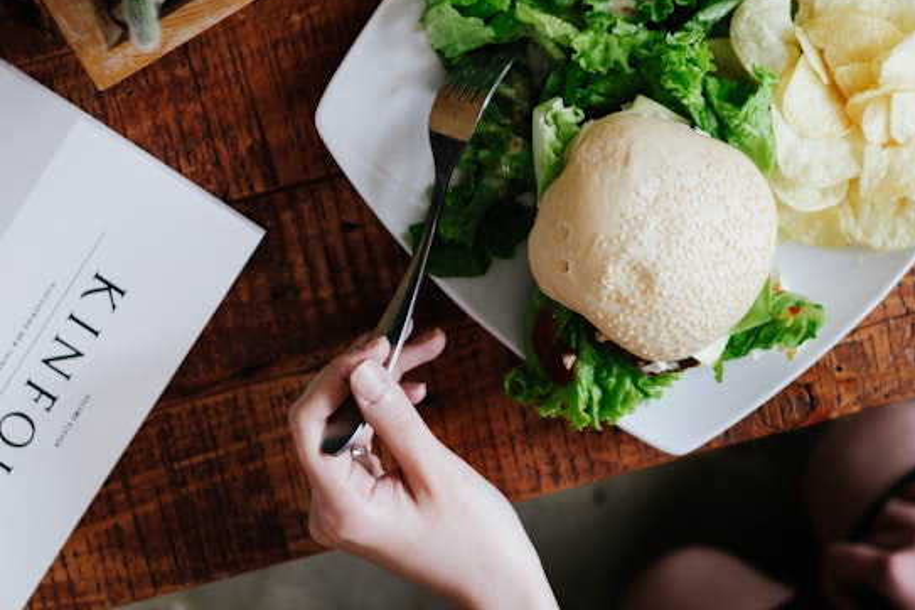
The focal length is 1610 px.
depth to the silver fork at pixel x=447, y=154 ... 66.0 cm
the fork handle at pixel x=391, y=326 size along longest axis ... 12.2 cm
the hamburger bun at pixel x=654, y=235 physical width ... 9.0 cm
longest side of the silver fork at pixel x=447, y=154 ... 17.6 cm
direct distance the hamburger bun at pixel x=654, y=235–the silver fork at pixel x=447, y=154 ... 9.7 cm
